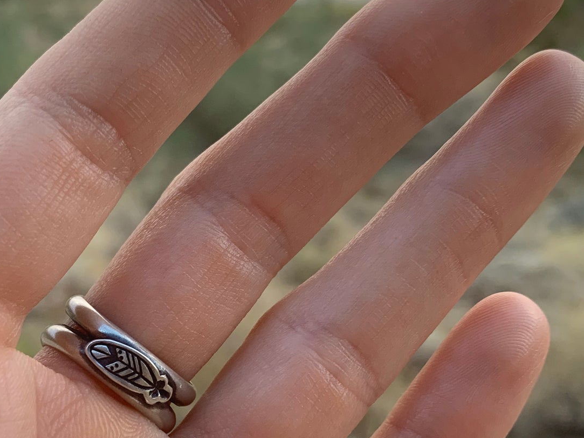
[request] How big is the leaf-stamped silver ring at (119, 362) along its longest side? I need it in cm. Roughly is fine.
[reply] I'd say 2 cm.
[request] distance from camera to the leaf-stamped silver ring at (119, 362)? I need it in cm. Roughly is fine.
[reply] Close to 14 cm.
